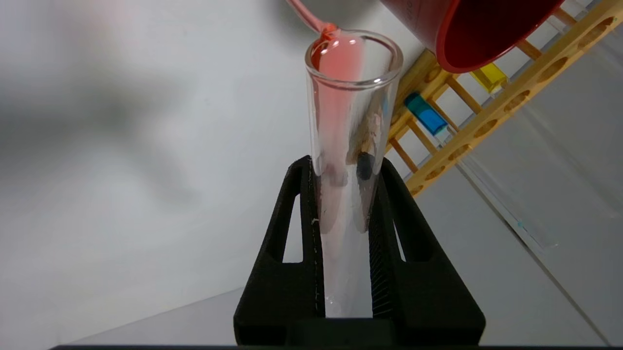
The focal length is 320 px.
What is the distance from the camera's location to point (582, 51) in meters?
0.22

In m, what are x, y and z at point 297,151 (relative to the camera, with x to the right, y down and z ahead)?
(-0.017, -0.028, 0.331)

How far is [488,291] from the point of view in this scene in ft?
1.52

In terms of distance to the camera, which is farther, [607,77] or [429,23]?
[607,77]

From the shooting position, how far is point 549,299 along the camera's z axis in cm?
40.6

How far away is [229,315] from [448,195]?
444mm

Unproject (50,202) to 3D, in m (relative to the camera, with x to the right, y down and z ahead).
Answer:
(-0.185, 0.017, 0.220)

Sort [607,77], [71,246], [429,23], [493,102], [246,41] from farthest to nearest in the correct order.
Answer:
[607,77] → [71,246] → [493,102] → [246,41] → [429,23]

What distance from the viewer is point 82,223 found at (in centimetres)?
25.5

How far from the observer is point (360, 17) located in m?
0.22

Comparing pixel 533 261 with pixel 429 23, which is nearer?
pixel 429 23

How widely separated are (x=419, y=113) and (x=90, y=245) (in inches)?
12.93

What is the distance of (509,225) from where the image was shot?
1.435ft

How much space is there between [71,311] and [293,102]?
0.36 m

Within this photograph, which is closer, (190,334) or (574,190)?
(574,190)

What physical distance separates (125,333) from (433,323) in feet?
1.86

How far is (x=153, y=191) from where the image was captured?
26.9 centimetres

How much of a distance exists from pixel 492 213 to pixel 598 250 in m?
0.12

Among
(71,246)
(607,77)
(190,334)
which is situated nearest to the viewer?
(71,246)

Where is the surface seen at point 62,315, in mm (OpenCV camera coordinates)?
(-291, 158, 363)

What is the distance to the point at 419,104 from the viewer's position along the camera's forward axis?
1.004ft

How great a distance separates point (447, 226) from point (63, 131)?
1.617ft

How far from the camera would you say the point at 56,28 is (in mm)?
142
